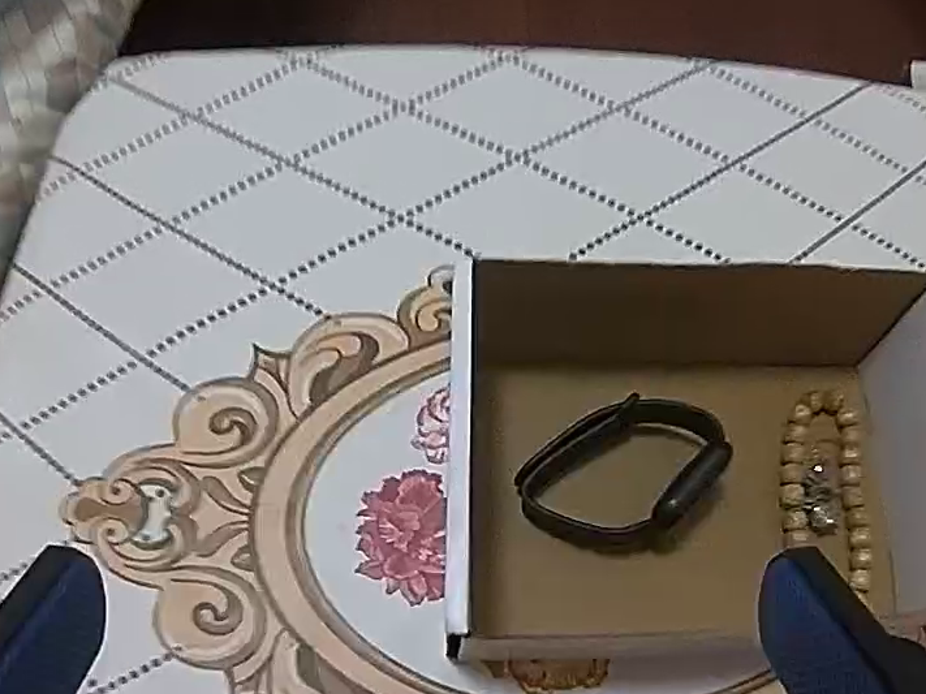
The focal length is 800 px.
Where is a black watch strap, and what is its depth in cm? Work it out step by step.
Position in the image: (612, 425)
Edges: (549, 533), (706, 410)
Size in the image = √((706 - 549)² + (533 - 410)²) = 199 px
Physical size ≈ 7.0 cm
Distance from the camera = focal length · physical size / size in the image = 800 · 7.0 / 199 = 28.1 cm
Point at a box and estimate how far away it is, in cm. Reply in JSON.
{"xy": [547, 343], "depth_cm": 28.6}
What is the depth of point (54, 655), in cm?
9.1
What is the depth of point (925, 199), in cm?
34.3
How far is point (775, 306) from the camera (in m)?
0.262
